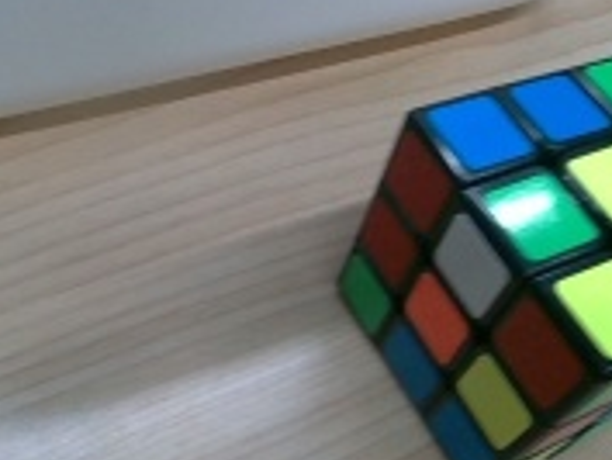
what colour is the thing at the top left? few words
pale grey-white

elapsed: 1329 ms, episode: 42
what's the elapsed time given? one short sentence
The elapsed time is 1329 ms.

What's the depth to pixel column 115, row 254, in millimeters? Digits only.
173

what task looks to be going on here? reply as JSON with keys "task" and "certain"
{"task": "possibly approaching or picking up a Rubik's cube", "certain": false}

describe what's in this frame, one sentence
A scrambled Rubik's cube sits at the right edge of a light wood-grain surface, with part of a plain pale grey-white object at the top left.

